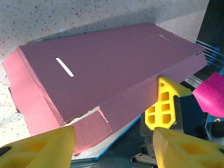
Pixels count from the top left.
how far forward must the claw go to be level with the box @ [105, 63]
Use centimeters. 8.9
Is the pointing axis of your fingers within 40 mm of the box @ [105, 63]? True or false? true
